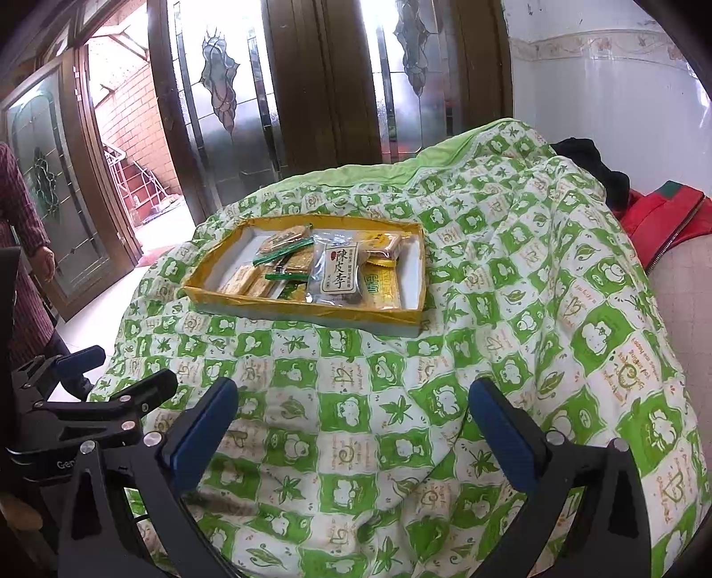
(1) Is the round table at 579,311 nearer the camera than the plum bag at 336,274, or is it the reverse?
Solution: round table
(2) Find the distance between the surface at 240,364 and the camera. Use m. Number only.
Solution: 0.267
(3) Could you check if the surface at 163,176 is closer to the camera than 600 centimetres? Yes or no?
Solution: yes
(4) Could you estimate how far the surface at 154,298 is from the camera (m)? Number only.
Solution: 0.349
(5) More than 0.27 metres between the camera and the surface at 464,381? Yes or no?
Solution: no
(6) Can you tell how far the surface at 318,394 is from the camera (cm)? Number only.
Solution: 23.8
